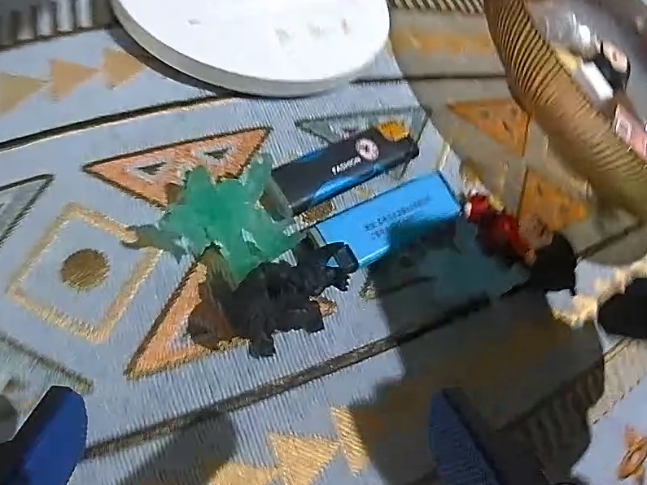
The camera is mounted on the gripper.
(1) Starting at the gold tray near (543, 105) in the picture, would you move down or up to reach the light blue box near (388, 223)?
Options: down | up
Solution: down
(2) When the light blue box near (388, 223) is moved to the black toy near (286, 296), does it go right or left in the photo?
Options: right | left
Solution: left
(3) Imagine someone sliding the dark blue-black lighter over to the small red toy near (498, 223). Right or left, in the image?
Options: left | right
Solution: right
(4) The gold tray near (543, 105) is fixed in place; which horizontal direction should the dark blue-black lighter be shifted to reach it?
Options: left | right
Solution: right
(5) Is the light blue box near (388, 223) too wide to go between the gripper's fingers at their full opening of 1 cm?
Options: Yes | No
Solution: Yes
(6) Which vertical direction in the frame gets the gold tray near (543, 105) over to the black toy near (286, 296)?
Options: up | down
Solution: down
